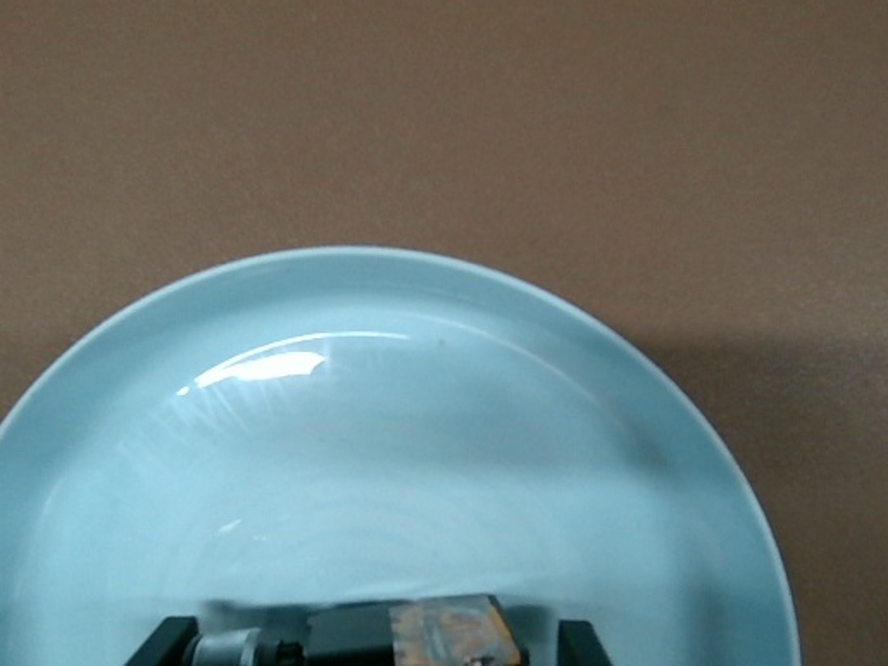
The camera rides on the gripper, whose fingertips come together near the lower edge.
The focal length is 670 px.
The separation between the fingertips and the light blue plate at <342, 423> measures 6.1 cm.
